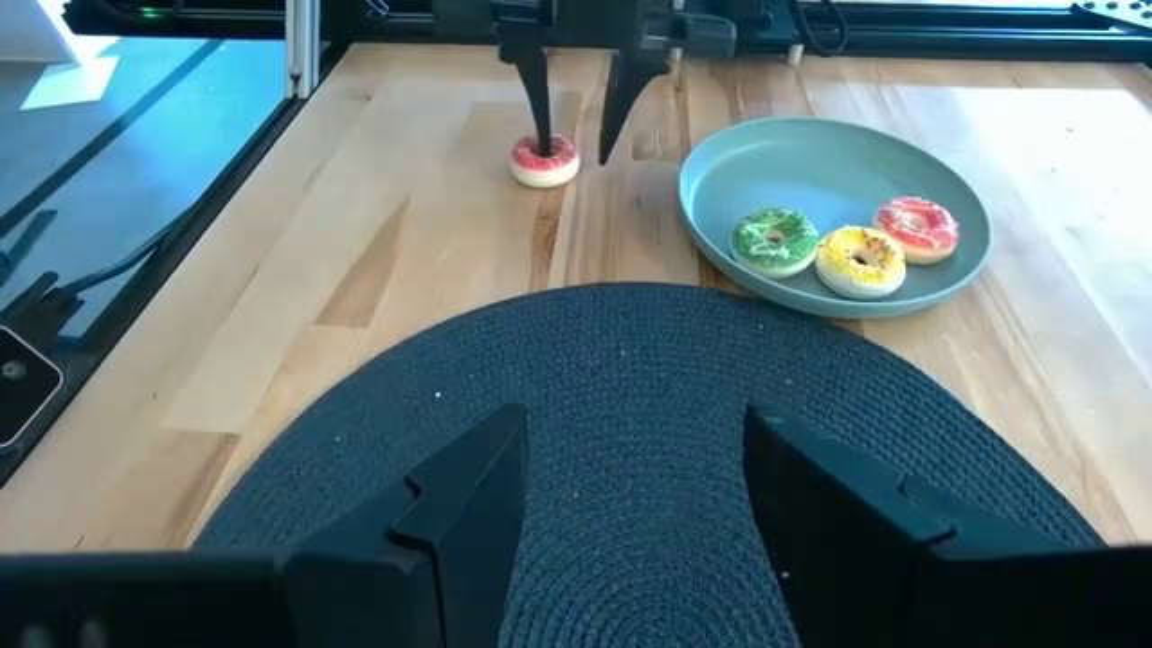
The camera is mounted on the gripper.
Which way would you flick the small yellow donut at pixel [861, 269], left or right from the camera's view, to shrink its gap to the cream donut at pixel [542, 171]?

left

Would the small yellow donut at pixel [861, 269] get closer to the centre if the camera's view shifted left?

no

